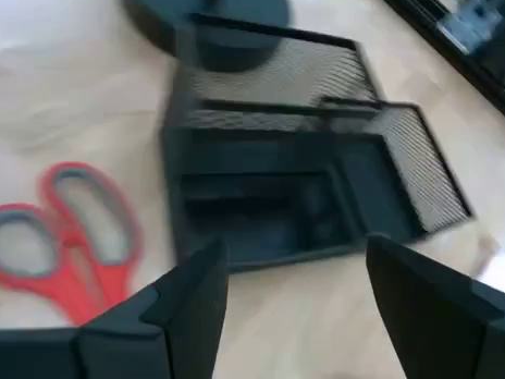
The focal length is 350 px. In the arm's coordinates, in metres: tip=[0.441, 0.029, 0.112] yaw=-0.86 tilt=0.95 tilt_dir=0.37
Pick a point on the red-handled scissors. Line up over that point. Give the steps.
Red-handled scissors: at (59, 241)
Where the gripper would land: (196, 313)
Gap right in the image ≈ -0.080 m
Gap up in the image ≈ 0.032 m
Image right, in the arm's axes = (cos(yaw), sin(yaw)) = (cos(-0.86), sin(-0.86)) = (0.652, -0.758)
Image up, in the arm's axes = (-sin(yaw), cos(yaw)) = (0.758, 0.652)
Move = gap right × image right + gap up × image up = -0.080 × (0.652, -0.758) + 0.032 × (0.758, 0.652) = (-0.028, 0.082) m
New position = tip + move = (0.441, 0.029) + (-0.028, 0.082) = (0.413, 0.111) m
Distance to move = √((-0.028)² + 0.082²) = 0.087 m
Lined up to begin with (within 0.02 m)? 0.087 ≥ 0.02, so no
